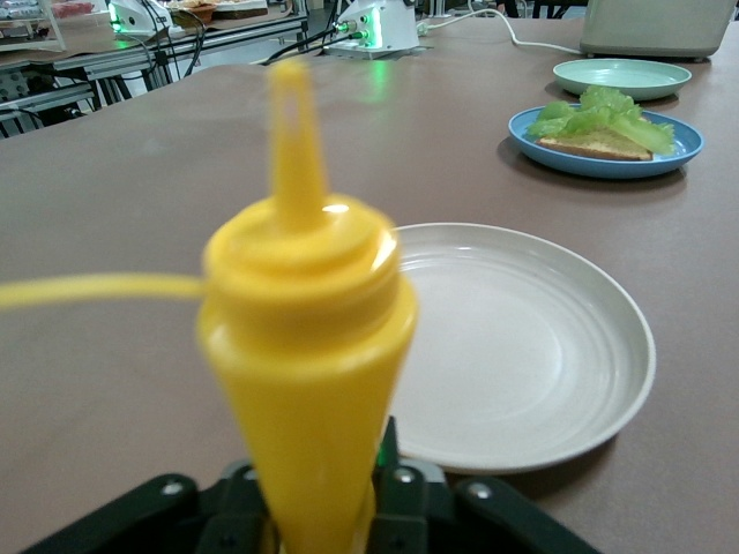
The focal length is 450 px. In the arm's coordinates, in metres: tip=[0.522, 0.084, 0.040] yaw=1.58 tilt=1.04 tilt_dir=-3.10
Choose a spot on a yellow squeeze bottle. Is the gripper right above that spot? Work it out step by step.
Yellow squeeze bottle: pixel (306, 322)
Going straight down, the gripper lands at: (342, 441)
Offset right in the picture ≈ 0.005 m, ignoring height (the point only appears left of the landing spot because of the viewpoint)
Offset up in the picture ≈ -0.040 m, ignoring height (the point only appears above the landing spot because of the viewpoint)
Picture right, in the arm's axes = (cos(yaw), sin(yaw)) = (cos(1.58), sin(1.58)) = (-0.009, 1.000)
Picture up, in the arm's axes = (-sin(yaw), cos(yaw)) = (-1.000, -0.009)
Move = offset right × picture right + offset up × picture up = 0.005 × (-0.009, 1.000) + (-0.040) × (-1.000, -0.009) = (0.040, 0.005) m
Goal = tip + move = (0.522, 0.084) + (0.040, 0.005) = (0.562, 0.089) m
Distance to move = √(0.040² + 0.005²) = 0.040 m
Lined up (within 0.02 m)? 0.040 ≥ 0.02, so no
